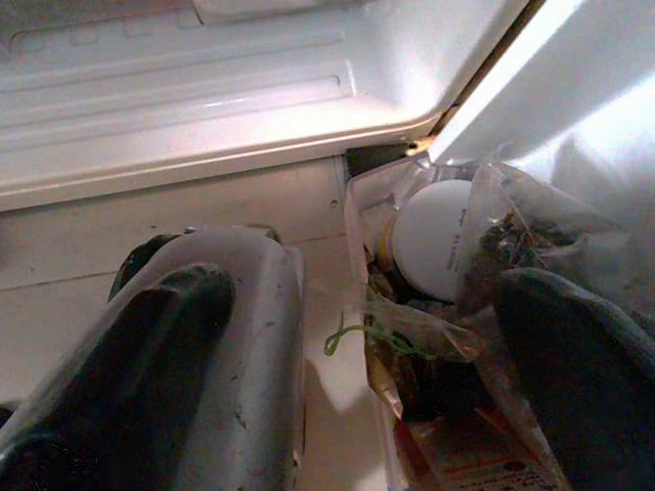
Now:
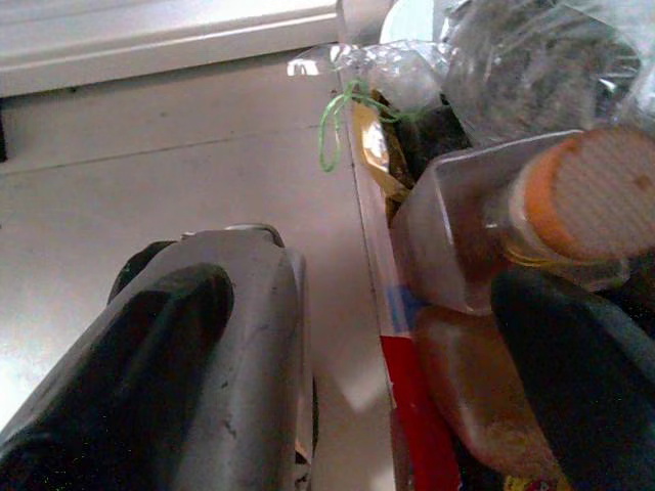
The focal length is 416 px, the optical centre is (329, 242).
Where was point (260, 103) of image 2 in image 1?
[259, 221]
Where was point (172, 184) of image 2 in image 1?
hidden
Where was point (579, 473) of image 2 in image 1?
on the gripper
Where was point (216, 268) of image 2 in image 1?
on the gripper
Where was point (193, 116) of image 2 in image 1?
hidden
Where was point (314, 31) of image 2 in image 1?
[318, 151]
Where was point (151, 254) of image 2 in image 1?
on the gripper
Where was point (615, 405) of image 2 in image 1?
on the gripper
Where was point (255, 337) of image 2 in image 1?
on the gripper
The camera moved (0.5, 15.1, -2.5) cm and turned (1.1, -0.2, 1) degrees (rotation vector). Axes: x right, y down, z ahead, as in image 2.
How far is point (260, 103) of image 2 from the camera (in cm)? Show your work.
In image 1: (259, 221)
Lens distortion: small
With the camera's turn undone = (259, 221) rotated by (-1.1, 0.2, -1) degrees = (260, 230)
Disparity in y = 230 - 103 = 127 px
Pixels from centre = 230 - 242 = -12 px
Depth = (focal length × move down - pixels from centre × move ahead) / disparity = (416 × 15.1 - (-12) × (-2.5)) / 127 = (6281.6 - 30) / 127 = 6251.6 / 127 = 49.2 cm
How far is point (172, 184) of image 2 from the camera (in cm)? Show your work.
In image 1: hidden, so can't triangulate
Estimated depth ≈ 48.7 cm
